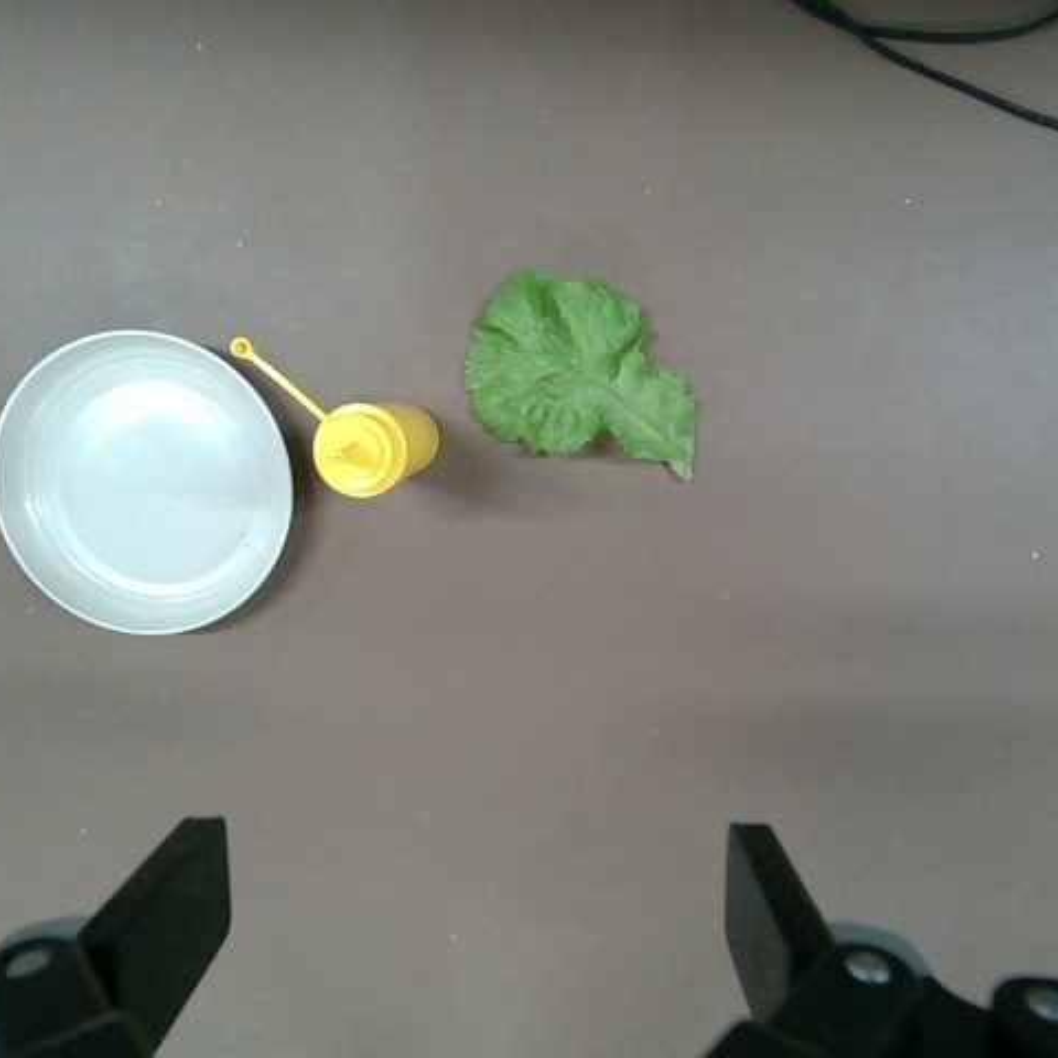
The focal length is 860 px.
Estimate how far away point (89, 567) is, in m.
0.574
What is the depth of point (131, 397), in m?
0.562
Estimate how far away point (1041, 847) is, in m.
0.601
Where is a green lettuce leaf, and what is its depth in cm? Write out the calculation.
Pixel: (563, 373)
Opposite edges: (471, 348), (685, 388)
Size in pixels = √((685 - 471)² + (388 - 348)²) = 218 px
Real size ≈ 14.2 cm
Distance from the camera = focal length · real size / size in pixels = 860 · 14.2 / 218 = 56.0 cm
